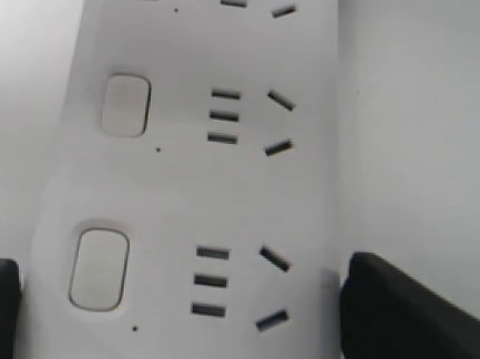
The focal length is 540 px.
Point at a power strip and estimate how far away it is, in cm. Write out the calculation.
Position in the image: (191, 185)
Edges: (45, 187), (336, 191)
Size in pixels = sqrt((336 - 45)**2 + (191 - 187)**2) = 291 px
Real size ~ 6.5 cm
Distance from the camera = focal length * real size / size in pixels = 540 * 6.5 / 291 = 12.1 cm
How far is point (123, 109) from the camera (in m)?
0.126
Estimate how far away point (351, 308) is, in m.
0.118
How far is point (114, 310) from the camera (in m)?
0.109
